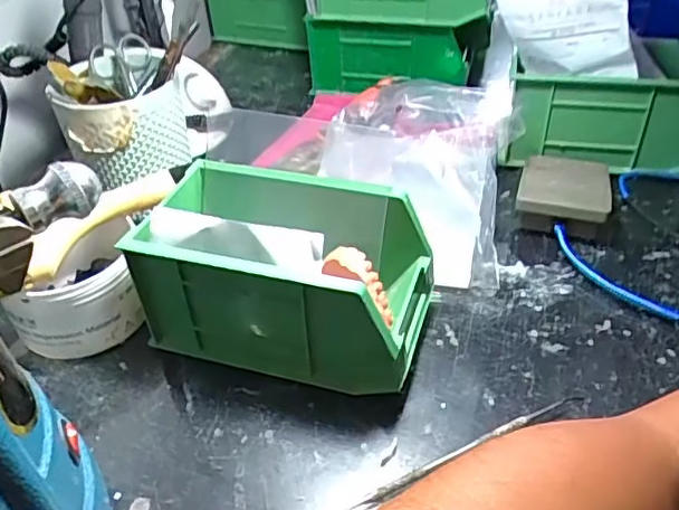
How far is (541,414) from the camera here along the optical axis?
360 millimetres

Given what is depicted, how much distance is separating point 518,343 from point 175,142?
30.1 centimetres

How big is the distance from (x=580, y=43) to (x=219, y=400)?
425 millimetres

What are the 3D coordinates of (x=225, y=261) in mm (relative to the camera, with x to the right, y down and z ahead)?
(-63, 3, 342)

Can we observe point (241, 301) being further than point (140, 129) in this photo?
No

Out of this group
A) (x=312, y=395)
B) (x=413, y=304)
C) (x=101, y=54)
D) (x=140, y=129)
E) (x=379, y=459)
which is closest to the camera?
(x=379, y=459)

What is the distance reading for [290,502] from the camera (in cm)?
32.5

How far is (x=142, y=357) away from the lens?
0.406 metres

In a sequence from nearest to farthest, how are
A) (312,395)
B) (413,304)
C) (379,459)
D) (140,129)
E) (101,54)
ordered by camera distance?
(379,459) → (312,395) → (413,304) → (140,129) → (101,54)

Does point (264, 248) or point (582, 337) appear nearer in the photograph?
point (264, 248)

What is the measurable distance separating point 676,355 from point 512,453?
0.240 metres

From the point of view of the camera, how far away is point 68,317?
0.381m

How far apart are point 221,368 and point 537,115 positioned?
1.144 feet

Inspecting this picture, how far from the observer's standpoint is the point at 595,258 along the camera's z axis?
47.6cm

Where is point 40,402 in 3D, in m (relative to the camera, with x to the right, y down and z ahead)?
(-0.135, 0.066, 0.283)

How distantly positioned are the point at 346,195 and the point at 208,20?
51.4cm

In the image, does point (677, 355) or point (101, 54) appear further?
point (101, 54)

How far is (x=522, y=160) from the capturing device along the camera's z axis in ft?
1.899

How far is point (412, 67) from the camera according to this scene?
0.707 m

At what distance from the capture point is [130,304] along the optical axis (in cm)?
40.1

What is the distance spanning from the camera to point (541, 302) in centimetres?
43.5

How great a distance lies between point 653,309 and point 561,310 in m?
0.061

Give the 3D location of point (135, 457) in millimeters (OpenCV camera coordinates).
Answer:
(-114, 113, 349)
